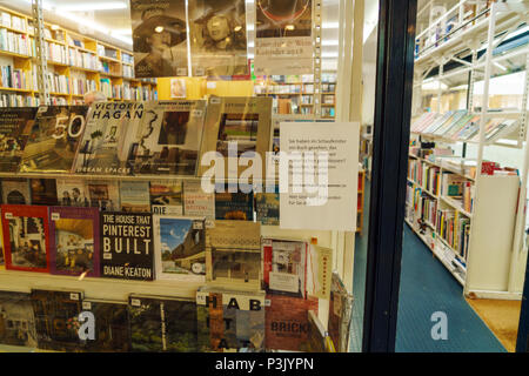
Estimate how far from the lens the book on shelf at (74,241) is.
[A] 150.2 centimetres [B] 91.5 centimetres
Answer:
A
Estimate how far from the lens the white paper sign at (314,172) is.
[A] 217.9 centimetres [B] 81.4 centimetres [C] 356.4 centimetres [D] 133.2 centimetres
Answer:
D
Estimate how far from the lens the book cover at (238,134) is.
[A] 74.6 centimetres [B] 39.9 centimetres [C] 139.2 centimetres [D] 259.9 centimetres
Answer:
C
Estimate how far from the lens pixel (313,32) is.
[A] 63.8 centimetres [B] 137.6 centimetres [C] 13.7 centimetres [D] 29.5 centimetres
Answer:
B
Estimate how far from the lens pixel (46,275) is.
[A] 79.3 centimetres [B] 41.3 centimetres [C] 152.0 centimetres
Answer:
C
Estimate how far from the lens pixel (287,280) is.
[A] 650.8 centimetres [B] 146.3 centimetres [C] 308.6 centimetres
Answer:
B
